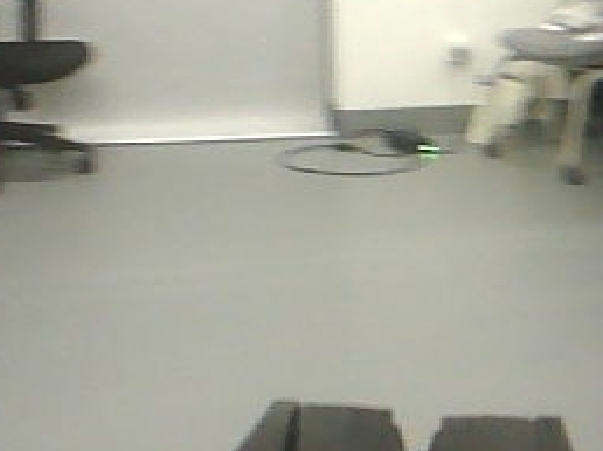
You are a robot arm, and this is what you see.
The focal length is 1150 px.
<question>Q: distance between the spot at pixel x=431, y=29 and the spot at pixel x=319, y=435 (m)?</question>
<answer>I'd say 4.04 metres.</answer>
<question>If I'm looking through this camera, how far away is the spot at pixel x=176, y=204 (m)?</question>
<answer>3.46 metres or so.</answer>
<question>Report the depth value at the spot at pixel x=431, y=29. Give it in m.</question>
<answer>I'd estimate 4.06 metres.</answer>
